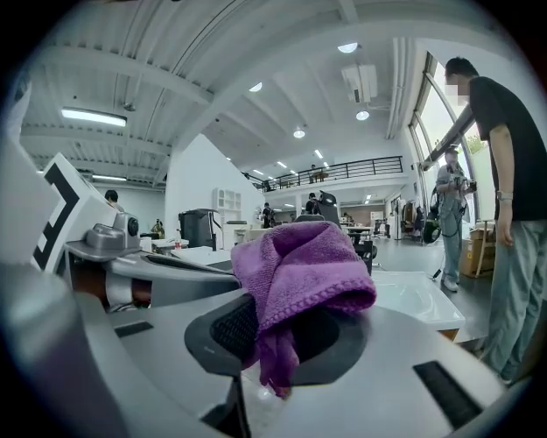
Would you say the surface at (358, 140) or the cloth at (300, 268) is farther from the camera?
Comparing the cloth at (300, 268) and the surface at (358, 140), the more distant object is the surface at (358, 140).

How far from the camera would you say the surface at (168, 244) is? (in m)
The distance from the camera to the surface at (168, 244) is 1.605 meters.

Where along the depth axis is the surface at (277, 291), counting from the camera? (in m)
The surface at (277, 291) sits 0.076 meters from the camera.

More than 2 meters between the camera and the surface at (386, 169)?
yes

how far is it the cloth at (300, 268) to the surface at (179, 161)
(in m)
The surface at (179, 161) lies at a distance from the cloth at (300, 268) of about 3.676 meters.

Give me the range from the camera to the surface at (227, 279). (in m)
The range from the camera to the surface at (227, 279) is 0.104 meters.

